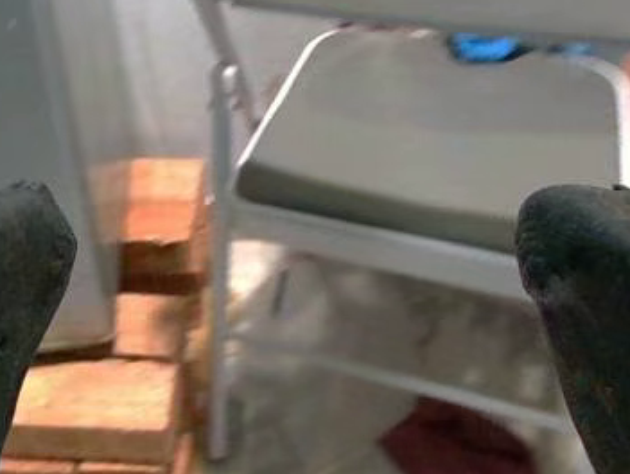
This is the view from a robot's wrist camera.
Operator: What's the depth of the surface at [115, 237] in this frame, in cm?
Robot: 85.4 centimeters.
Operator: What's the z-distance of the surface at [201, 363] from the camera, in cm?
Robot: Roughly 91.6 centimeters.
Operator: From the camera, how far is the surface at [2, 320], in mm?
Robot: The camera is 79 millimeters from the surface at [2, 320].
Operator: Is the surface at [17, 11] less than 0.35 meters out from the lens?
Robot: nope
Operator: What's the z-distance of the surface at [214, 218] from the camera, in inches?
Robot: Maybe 29.4 inches.
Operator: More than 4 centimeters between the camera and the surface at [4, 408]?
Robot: yep
